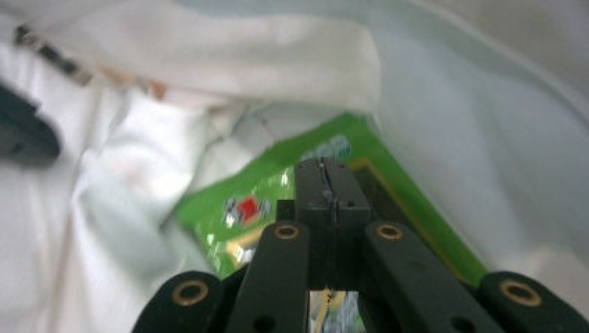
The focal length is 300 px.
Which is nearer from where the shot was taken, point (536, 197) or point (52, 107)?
point (536, 197)

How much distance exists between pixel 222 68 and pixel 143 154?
58 mm

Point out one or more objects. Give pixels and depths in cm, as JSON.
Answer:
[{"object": "packet", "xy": [266, 208], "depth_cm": 14.7}]

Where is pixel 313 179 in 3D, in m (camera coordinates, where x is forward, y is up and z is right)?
(0.093, -0.004, 0.006)

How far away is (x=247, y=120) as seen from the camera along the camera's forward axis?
0.631ft

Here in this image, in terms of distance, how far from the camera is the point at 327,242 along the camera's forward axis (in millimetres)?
79

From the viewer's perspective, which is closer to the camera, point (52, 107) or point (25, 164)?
point (25, 164)

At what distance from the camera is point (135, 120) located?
146 mm

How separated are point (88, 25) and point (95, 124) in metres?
0.049

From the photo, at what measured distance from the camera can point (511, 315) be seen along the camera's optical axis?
4.9 cm

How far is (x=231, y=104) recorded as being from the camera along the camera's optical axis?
0.545 ft

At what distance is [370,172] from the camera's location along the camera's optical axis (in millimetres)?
156

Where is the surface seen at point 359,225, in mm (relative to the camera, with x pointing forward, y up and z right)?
(77, -15, 17)

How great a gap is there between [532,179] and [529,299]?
0.074 m

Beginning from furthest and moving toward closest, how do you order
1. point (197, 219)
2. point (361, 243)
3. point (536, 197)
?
point (197, 219)
point (536, 197)
point (361, 243)

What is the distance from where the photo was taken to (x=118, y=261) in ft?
0.407

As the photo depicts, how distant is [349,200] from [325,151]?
81 mm

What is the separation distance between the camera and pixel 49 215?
12.6 cm
